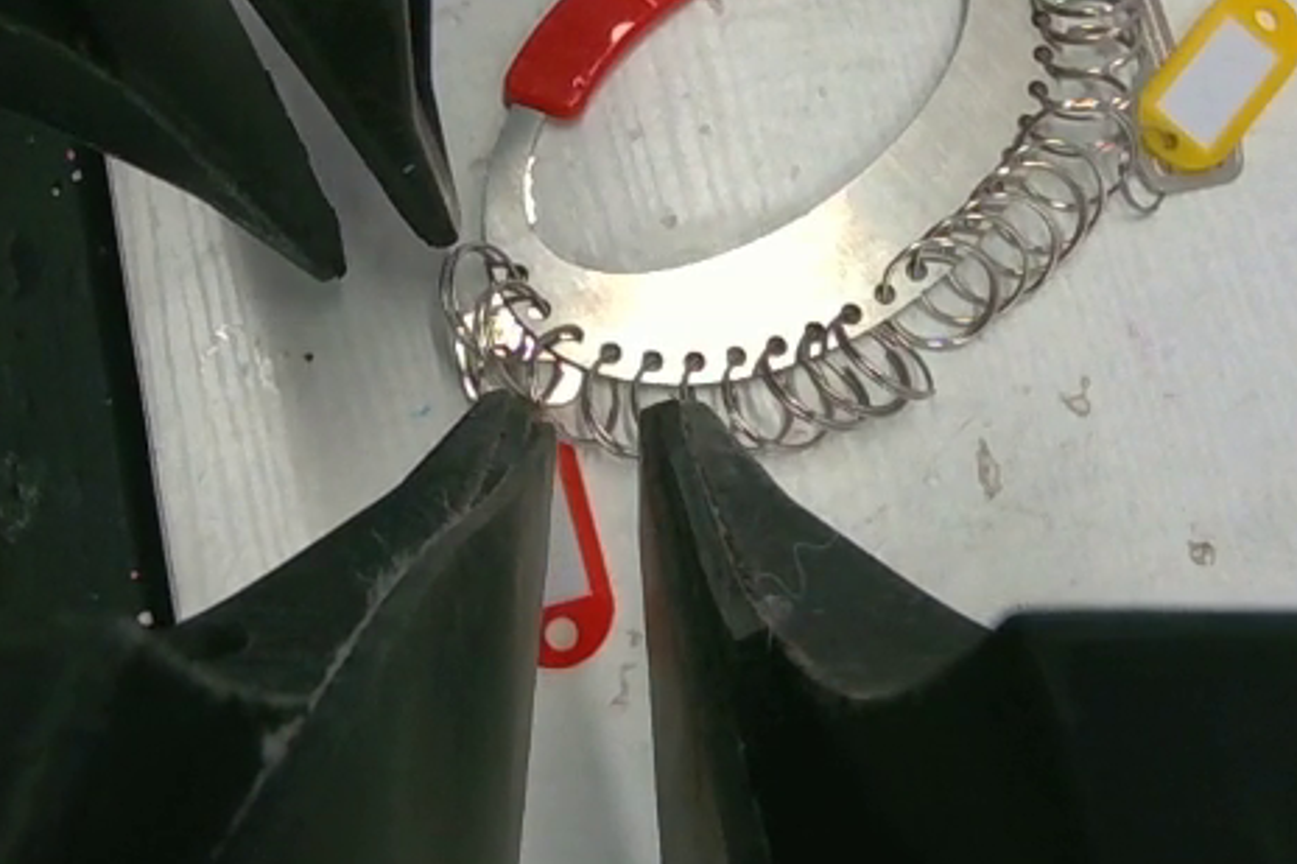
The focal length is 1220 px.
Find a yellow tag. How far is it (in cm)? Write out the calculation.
Position in the image: (1228, 68)
Edges: (1177, 44), (1261, 109)
Apparent span = sqrt((1261 - 1177)**2 + (109 - 44)**2) = 106 px
Real span ~ 2.2 cm
Depth = focal length * real span / apparent span = 1220 * 2.2 / 106 = 25.3 cm
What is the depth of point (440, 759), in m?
0.081
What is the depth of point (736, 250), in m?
0.242
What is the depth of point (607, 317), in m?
0.238
